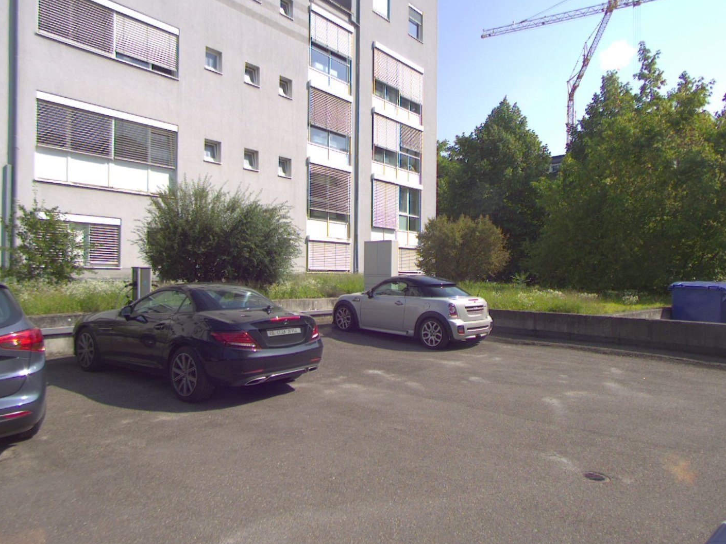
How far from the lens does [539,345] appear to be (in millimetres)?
10437

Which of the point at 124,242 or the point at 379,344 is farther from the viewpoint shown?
the point at 124,242

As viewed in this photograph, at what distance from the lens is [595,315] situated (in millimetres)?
10533

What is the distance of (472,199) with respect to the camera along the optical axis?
117ft

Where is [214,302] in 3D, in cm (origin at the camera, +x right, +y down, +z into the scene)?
(-176, 34, 593)

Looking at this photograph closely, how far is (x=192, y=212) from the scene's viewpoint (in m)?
11.8

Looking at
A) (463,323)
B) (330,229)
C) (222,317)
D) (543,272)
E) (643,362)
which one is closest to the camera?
(222,317)

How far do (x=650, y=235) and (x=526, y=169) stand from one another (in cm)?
1532

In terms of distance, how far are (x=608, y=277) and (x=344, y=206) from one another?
36.1 ft

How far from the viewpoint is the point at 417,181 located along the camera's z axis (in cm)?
2709

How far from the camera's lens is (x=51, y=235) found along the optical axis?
37.2 ft

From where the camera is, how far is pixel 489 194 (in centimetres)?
3436

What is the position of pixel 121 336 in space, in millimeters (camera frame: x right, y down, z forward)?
(-3250, 835, 6685)

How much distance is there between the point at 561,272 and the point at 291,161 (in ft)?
36.2

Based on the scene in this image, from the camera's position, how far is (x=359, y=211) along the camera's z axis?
23.5 meters

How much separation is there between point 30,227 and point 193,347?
7911 millimetres

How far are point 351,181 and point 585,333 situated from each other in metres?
14.3

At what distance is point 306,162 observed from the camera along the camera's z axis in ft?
68.1

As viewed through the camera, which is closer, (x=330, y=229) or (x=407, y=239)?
(x=330, y=229)

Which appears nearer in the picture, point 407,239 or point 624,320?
point 624,320

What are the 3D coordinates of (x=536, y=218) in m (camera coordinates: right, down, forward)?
(12.73, -3.76, 38.70)

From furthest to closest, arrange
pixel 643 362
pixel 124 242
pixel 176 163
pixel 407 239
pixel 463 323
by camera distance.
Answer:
pixel 407 239 → pixel 176 163 → pixel 124 242 → pixel 463 323 → pixel 643 362

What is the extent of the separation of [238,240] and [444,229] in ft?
39.3
